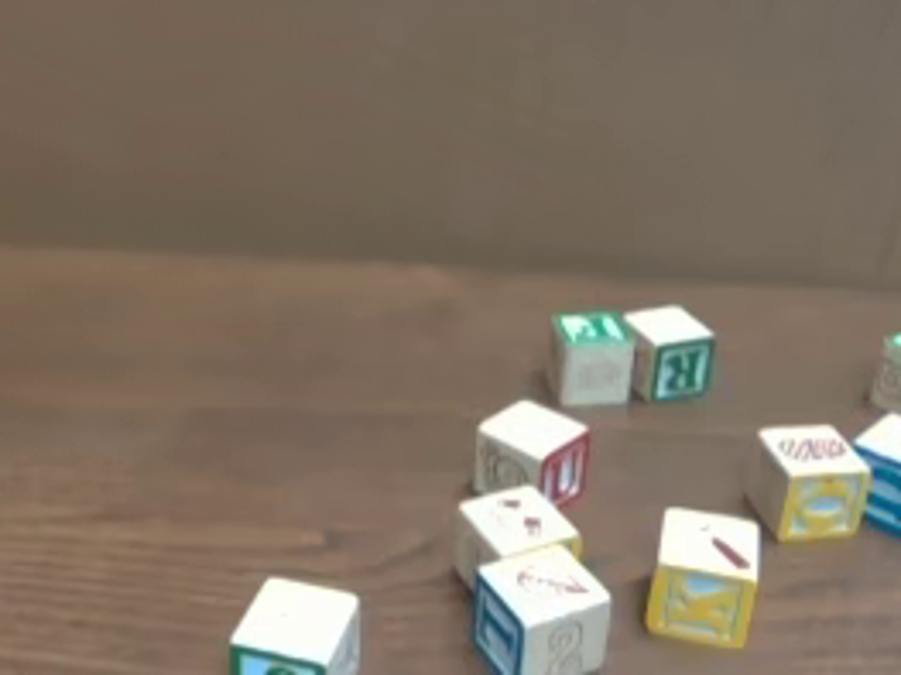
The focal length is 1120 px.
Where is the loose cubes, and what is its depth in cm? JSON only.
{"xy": [704, 577], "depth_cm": 34.3}
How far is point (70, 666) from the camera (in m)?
0.348
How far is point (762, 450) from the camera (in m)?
0.407
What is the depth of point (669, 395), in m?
0.489
